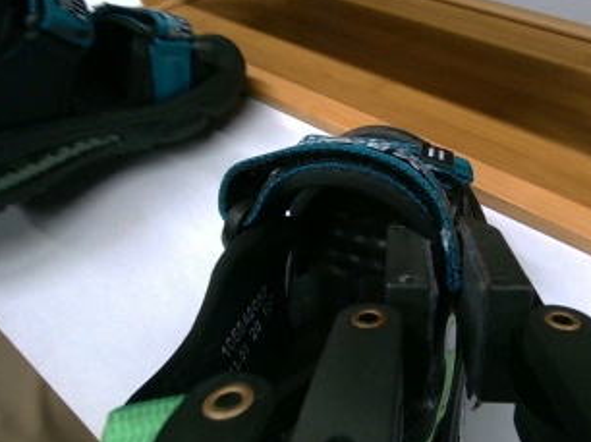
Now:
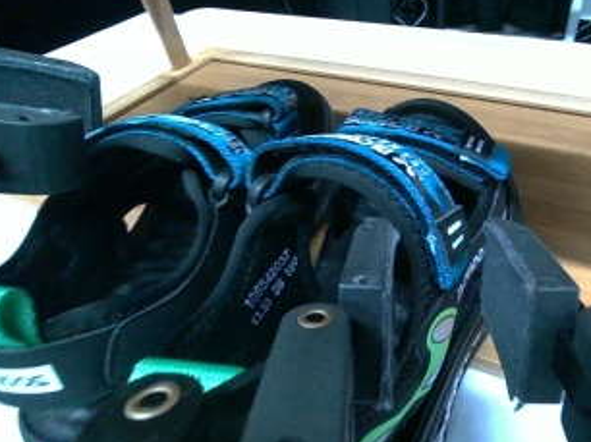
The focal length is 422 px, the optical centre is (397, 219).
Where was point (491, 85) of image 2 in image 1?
[520, 9]
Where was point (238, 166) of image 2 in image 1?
moved
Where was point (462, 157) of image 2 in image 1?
moved
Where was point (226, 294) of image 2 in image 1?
moved
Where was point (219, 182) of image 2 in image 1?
moved
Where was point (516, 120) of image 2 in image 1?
[529, 37]
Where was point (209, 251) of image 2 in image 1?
moved
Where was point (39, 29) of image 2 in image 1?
out of view
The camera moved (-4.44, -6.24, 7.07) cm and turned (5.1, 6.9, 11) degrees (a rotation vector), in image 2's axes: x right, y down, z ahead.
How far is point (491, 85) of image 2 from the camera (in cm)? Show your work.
Same point in image 1: (520, 9)
Lens distortion: small
With the camera's turn undone = (520, 9) rotated by (-5.1, -6.9, -11) degrees = (427, 44)
Shift in x = 427 - 491 = -64 px
Pixels from centre = 427 - 397 = 30 px
Depth = (focal length × move right - pixels from centre × move ahead) / shift = (422 × (-4.44) - 30 × 7.07) / (-64) = (-1873.68 - 212.1) / (-64) = -2085.78 / (-64) = 32.6 cm
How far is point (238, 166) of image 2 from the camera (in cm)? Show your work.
Same point in image 1: it moved, so can't triangulate
Estimated depth ≈ 13.6 cm
